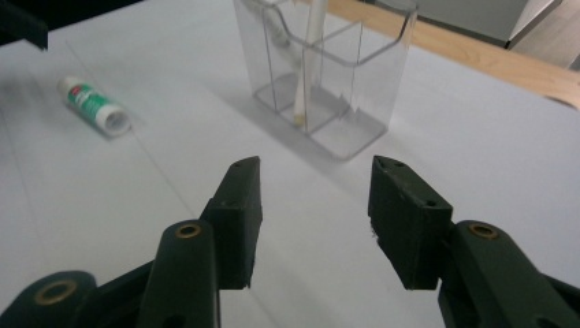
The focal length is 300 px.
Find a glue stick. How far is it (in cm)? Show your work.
Location: (103, 112)
Endpoints: (84, 117), (102, 94)
Size in pixels = sqrt((102 - 84)^2 + (117 - 94)^2) = 29 px
Actual size: about 2.6 cm
Distance from the camera = focal length * actual size / size in pixels = 300 * 2.6 / 29 = 26.9 cm
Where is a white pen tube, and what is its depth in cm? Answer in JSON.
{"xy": [315, 29], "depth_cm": 23.1}
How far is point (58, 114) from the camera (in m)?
0.301
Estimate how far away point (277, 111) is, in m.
0.274
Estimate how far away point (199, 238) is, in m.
0.066
